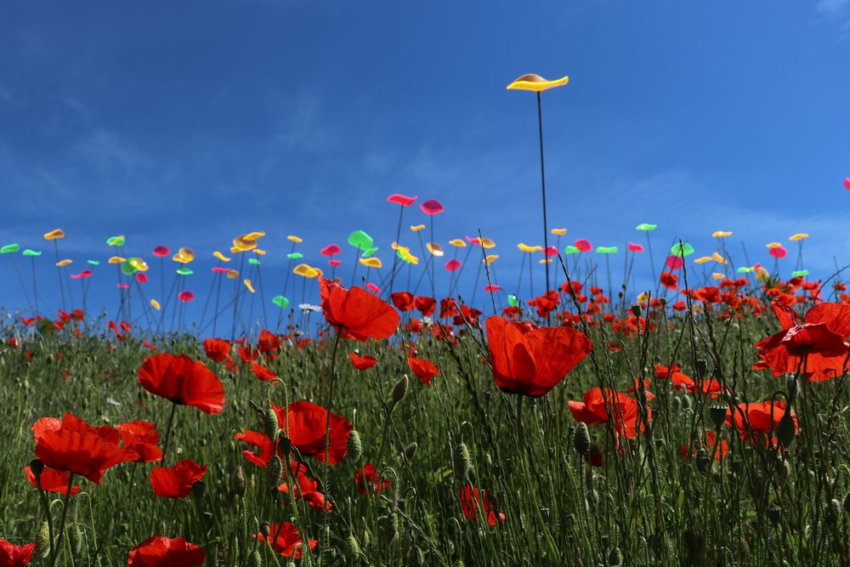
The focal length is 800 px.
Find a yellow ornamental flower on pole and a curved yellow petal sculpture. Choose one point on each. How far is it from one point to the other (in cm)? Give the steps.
Yellow ornamental flower on pole: pixel (539, 88), depth ≈ 251.1 cm
Curved yellow petal sculpture: pixel (535, 83), depth ≈ 250.6 cm
Gap in the image plane ≈ 1.9 cm
Depth gap = 251.1 - 250.6 = 0.5 cm
Straight-line distance = √(gap in the image plane² + depth gap²) = √(1.9² + 0.5²) = 2.0 cm
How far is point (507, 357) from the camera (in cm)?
154.2
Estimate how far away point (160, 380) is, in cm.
184.7
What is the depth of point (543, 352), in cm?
152.8
